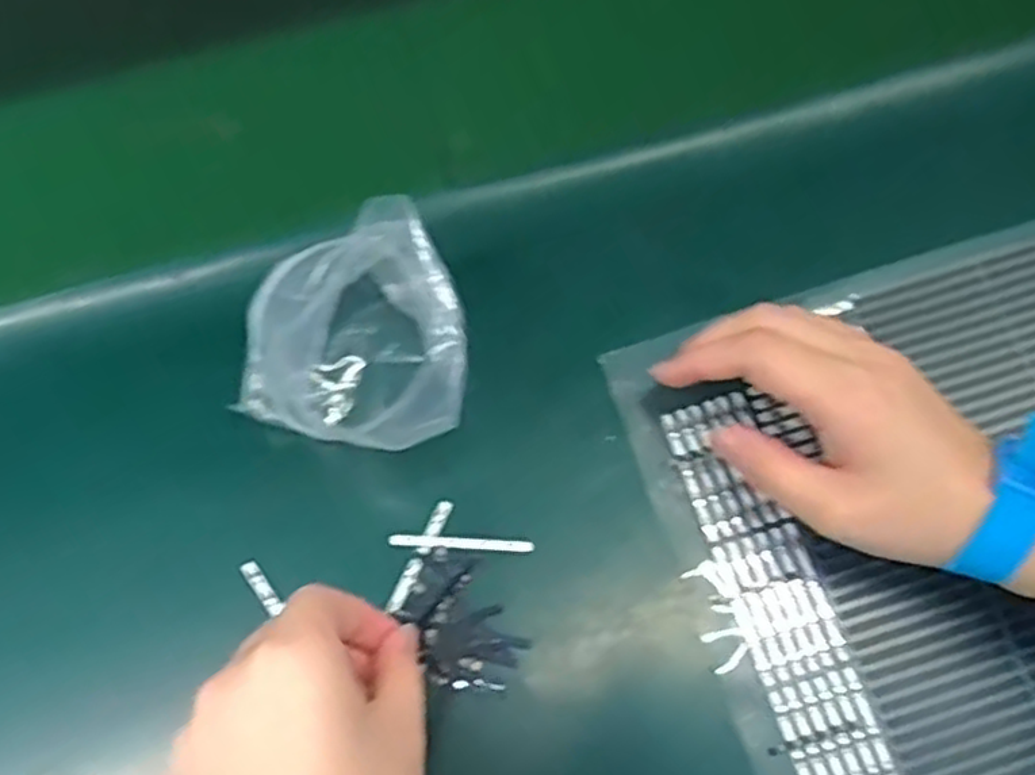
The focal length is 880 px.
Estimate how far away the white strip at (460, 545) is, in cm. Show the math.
Edges: (387, 541), (533, 548)
Real span ≈ 6.3 cm
Apparent span = √((533 - 387)² + (548 - 541)²) = 146 px
Distance from the camera = focal length × real span / apparent span = 880 × 6.3 / 146 = 38.0 cm
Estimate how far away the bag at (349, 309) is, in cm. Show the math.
Edges: (386, 195), (386, 451)
Real span ≈ 10.8 cm
Apparent span = 451 - 195 = 256 px
Distance from the camera = focal length × real span / apparent span = 880 × 10.8 / 256 = 37.1 cm
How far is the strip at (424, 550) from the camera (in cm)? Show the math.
Edges: (447, 500), (390, 613)
Real span ≈ 5.5 cm
Apparent span = √((447 - 390)² + (613 - 500)²) = 127 px
Distance from the camera = focal length × real span / apparent span = 880 × 5.5 / 127 = 38.1 cm
